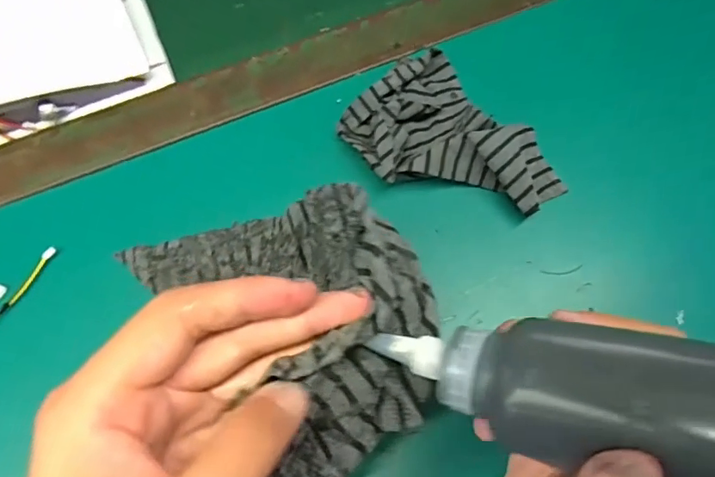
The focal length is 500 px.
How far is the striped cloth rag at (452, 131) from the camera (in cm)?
35.5
